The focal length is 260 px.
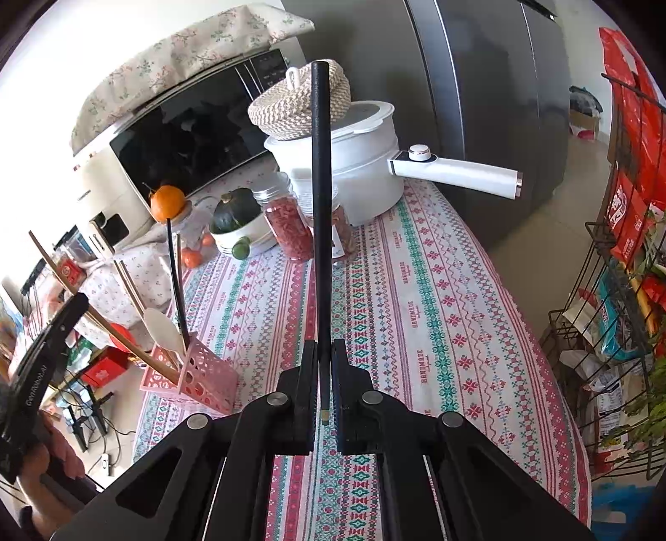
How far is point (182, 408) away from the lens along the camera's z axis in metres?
0.292

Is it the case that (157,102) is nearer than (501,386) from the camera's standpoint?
No

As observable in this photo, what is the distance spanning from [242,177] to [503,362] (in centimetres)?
65.8

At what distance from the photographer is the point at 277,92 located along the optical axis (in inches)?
13.95

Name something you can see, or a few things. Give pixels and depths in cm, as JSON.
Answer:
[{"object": "pink basket", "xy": [201, 376], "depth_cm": 24.5}, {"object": "white spoon", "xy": [161, 329], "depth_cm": 22.6}, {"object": "black chopstick", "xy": [321, 207], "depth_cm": 9.0}]

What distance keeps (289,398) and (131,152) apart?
62.5 centimetres

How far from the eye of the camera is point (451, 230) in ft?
1.265

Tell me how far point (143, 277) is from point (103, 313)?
8.23 inches

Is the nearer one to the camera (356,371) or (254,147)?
(356,371)

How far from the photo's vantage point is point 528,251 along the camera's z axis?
2.129ft

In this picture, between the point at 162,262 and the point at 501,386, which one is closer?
the point at 501,386

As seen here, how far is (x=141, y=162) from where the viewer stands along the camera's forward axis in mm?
429

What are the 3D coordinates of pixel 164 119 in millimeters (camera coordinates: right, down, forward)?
(-363, -337, 406)

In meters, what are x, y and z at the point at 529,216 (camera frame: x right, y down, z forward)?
(0.710, -0.203, 0.722)

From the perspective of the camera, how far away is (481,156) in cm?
44.7

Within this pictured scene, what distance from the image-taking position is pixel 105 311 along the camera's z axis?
1.784ft

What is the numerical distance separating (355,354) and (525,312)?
0.541 m

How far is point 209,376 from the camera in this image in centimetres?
25.8
